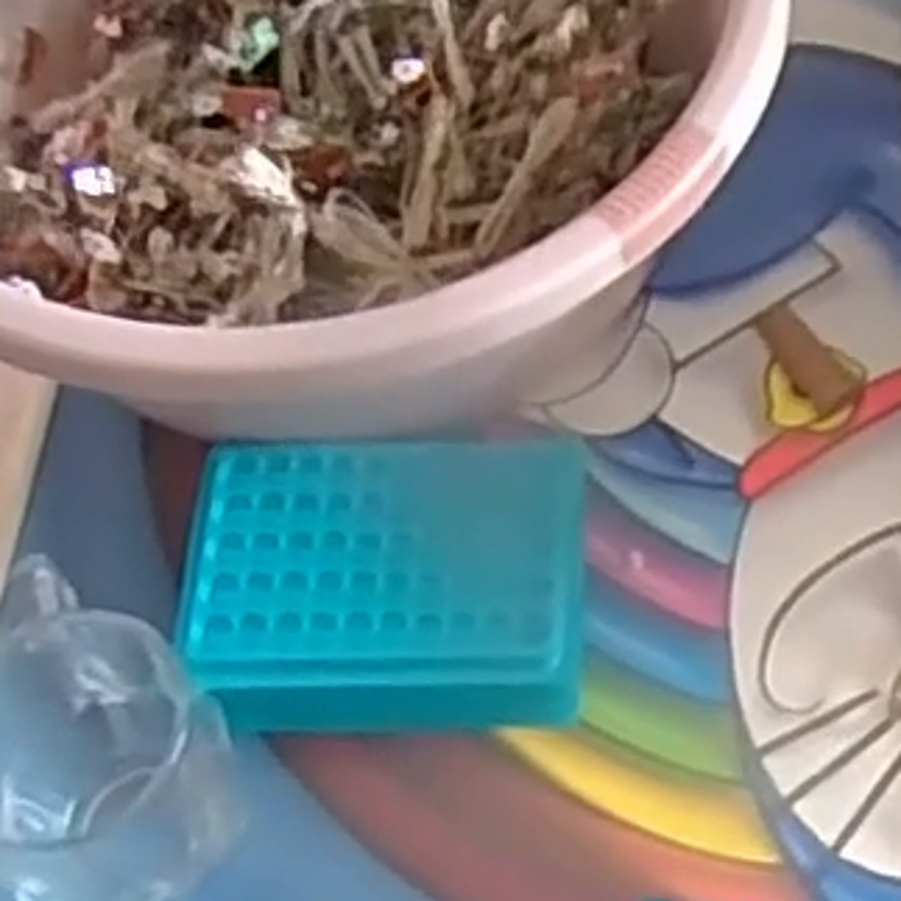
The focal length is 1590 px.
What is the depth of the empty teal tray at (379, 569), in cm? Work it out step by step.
Edge pixels: (180, 582), (586, 580)
True span ≈ 13.8 cm
Apparent span = sqrt((586 - 180)^2 + (582 - 580)^2) = 406 px
Depth = focal length * true span / apparent span = 1590 * 13.8 / 406 = 54.0 cm
